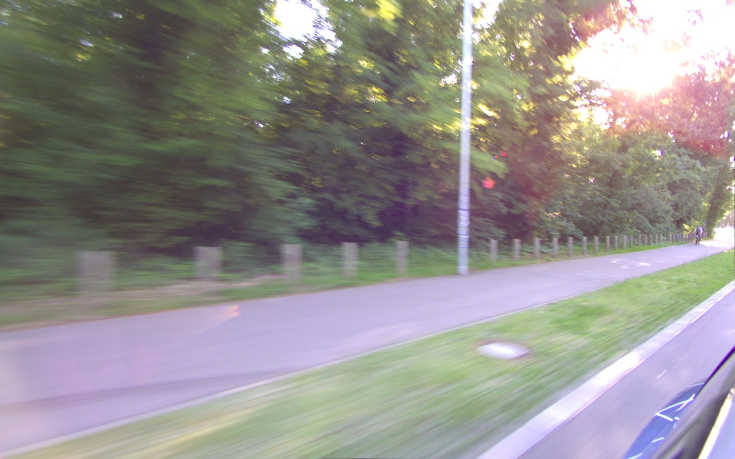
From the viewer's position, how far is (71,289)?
617 centimetres

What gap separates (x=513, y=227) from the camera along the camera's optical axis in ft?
59.5

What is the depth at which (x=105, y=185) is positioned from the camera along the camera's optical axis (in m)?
8.57

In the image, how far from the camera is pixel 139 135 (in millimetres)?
7667

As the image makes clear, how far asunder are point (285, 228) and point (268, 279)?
105 inches

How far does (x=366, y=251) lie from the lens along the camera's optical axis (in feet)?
39.1

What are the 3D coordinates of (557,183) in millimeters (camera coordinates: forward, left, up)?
(17583, -8998, 1835)

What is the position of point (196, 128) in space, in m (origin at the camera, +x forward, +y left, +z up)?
(7.59, 3.32, 1.86)

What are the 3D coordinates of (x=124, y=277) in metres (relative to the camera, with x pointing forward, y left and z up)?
(7.05, 4.42, -0.93)

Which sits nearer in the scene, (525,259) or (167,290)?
(167,290)

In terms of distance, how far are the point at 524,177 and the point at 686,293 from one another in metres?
10.1

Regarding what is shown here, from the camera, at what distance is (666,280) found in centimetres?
1020

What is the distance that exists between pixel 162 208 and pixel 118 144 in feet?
5.32

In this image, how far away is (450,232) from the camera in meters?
15.8

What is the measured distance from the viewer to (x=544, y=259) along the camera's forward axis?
47.9ft

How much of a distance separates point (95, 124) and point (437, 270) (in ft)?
29.0

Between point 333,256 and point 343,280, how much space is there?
2839 millimetres

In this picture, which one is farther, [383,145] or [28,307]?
[383,145]

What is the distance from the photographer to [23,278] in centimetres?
608

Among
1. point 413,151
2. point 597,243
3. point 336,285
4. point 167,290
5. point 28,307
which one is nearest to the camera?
point 28,307

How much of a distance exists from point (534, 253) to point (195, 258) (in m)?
14.1

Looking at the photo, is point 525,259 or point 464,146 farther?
point 525,259

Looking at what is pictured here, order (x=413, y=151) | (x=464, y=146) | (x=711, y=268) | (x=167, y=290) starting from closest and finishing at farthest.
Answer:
(x=167, y=290) → (x=464, y=146) → (x=413, y=151) → (x=711, y=268)
